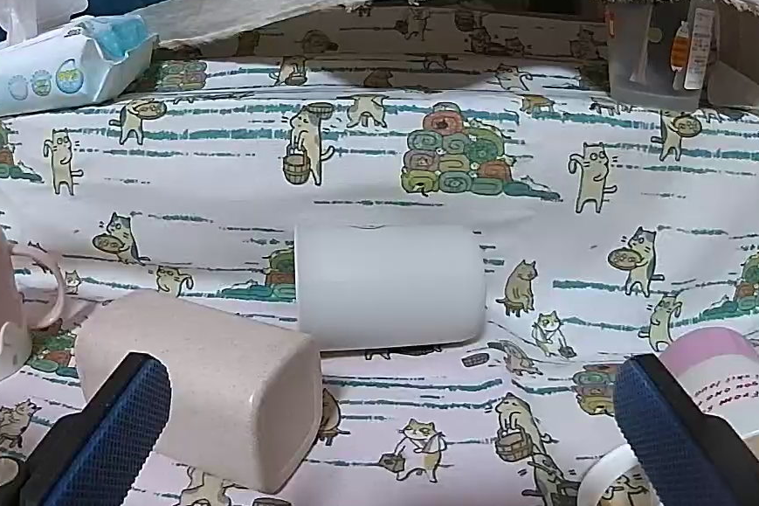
Roughly how long would you say the white cup at column 395, row 284 is? Reply in plain English. Answer: The physical length of the white cup at column 395, row 284 comes to roughly 10.9 cm.
Would you say the white cup at column 395, row 284 is wider than 3 cm? (yes/no) Answer: yes
